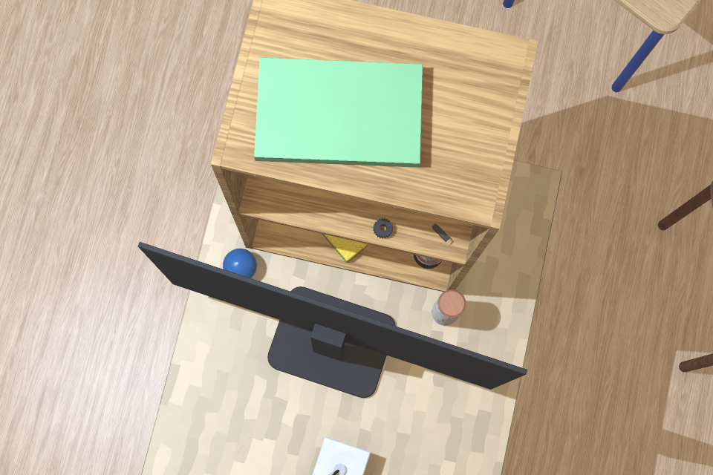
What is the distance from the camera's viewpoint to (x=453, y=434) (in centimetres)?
214.5

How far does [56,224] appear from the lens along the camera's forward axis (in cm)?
295.5

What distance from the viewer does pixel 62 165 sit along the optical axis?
298.6cm

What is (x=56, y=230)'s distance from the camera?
2951 mm

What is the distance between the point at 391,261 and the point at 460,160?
63.3cm

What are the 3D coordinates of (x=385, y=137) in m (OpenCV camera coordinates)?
(0.040, -0.141, 1.568)

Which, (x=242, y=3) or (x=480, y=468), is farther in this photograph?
(x=242, y=3)

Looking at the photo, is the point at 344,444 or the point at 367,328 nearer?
the point at 367,328

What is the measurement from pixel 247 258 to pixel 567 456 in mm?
1165

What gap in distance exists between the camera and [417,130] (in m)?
1.571

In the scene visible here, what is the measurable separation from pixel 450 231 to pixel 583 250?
117.1 centimetres

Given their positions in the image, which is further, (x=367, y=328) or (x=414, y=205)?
(x=367, y=328)

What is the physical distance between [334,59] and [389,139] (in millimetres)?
149

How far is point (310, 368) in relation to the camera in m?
2.154

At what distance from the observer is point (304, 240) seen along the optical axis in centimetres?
220.0

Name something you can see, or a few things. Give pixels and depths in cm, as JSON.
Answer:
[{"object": "can", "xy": [448, 307], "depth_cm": 205.8}, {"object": "ball", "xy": [241, 263], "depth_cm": 213.4}]

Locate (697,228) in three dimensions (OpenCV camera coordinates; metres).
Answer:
(0.913, -0.023, 2.987)

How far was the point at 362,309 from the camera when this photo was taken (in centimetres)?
217.9
